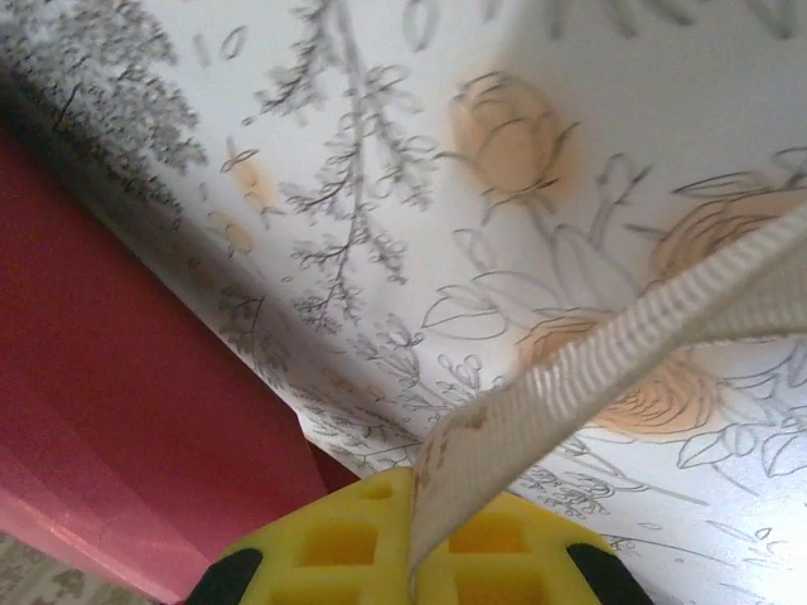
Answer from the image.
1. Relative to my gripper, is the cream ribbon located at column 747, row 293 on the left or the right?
Right, as far as I can tell.
